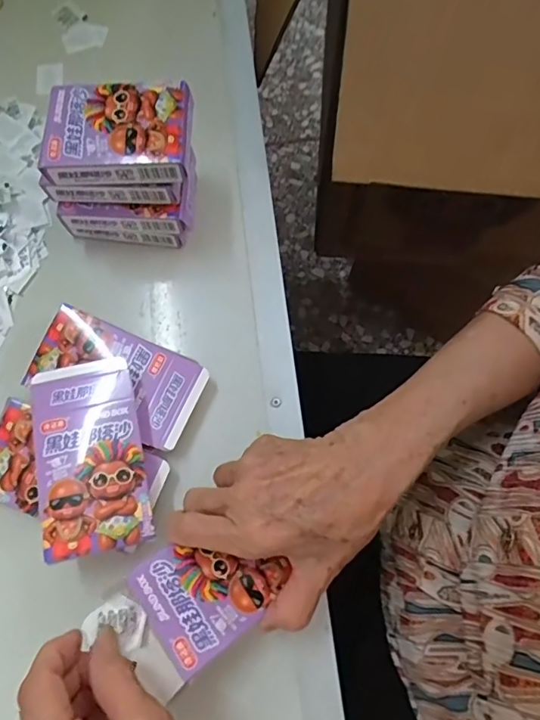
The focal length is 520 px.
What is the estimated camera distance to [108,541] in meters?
0.315

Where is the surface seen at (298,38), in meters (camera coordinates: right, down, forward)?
(0.067, -0.762, 1.229)

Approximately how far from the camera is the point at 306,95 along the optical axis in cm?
118.4

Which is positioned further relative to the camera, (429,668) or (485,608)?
(429,668)

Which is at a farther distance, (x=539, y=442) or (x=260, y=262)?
(x=260, y=262)

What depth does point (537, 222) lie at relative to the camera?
670 millimetres

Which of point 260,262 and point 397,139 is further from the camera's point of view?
point 260,262

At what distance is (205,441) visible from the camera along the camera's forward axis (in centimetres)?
36.9

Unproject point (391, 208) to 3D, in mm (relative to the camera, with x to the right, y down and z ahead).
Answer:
(157, -196, 671)

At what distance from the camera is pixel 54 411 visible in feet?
1.102

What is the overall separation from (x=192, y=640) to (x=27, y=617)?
14.0cm

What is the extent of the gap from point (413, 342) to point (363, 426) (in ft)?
2.587

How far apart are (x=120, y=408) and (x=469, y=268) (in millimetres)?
626

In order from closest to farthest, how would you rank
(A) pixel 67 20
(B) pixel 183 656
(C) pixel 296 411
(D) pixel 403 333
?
(B) pixel 183 656 → (C) pixel 296 411 → (A) pixel 67 20 → (D) pixel 403 333

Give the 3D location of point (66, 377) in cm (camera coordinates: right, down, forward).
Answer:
(-13.5, 1.1, 34.4)

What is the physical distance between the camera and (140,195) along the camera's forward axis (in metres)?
0.361

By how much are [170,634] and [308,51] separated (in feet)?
4.195

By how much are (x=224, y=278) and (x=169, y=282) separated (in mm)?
44

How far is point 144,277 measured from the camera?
16.14 inches

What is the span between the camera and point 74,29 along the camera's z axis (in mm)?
472

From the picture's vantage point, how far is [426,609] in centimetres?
36.6

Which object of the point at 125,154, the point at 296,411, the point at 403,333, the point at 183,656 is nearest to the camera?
the point at 183,656

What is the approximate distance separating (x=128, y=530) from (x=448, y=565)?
216mm
